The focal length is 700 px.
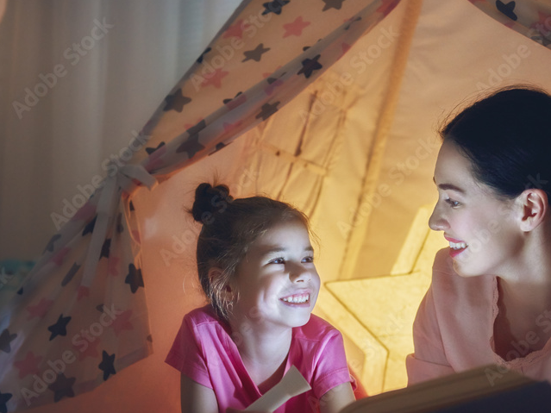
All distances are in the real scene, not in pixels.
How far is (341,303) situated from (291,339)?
1.42ft

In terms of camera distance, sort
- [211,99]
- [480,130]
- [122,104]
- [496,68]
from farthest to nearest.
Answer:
[122,104], [496,68], [211,99], [480,130]

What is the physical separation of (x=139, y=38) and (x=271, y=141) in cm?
110

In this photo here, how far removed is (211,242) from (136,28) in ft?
4.89

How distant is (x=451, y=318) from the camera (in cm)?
127

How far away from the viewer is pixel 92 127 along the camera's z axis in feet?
8.70

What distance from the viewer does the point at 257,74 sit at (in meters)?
1.40

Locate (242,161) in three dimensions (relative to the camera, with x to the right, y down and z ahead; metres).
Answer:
(-0.08, -0.11, 1.74)

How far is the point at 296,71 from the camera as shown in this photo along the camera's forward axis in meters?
1.36

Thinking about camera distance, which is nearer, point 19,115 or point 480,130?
point 480,130

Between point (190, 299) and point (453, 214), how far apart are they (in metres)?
0.68

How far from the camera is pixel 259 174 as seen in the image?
5.81 ft

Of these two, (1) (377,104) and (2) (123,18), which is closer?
(1) (377,104)

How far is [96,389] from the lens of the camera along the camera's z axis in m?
1.47

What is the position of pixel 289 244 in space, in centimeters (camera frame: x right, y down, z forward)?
(3, 7, 136)

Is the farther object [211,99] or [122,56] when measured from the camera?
[122,56]

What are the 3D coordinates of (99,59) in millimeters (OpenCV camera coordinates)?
(-672, -564, 2678)

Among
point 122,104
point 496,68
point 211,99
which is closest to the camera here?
point 211,99

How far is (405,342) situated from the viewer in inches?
69.5

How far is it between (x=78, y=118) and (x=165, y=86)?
0.37m

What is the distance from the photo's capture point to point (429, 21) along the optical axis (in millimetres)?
1863

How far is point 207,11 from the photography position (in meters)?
2.55

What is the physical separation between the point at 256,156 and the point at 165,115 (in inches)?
15.0
